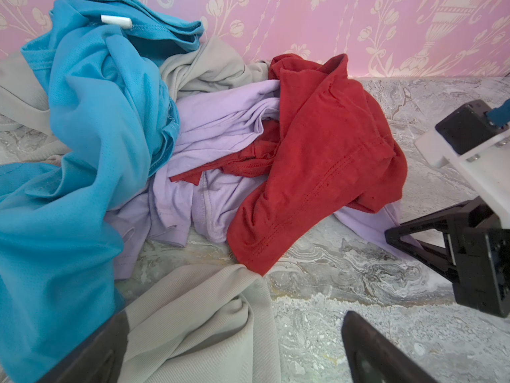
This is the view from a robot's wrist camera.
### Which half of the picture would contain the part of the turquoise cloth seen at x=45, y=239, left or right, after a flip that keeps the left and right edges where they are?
left

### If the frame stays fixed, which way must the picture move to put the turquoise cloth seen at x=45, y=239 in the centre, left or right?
right

